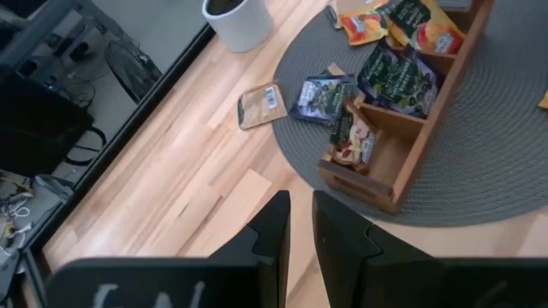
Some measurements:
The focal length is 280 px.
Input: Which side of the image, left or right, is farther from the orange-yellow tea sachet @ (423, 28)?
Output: left
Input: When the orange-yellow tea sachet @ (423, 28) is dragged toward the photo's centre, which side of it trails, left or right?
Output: right
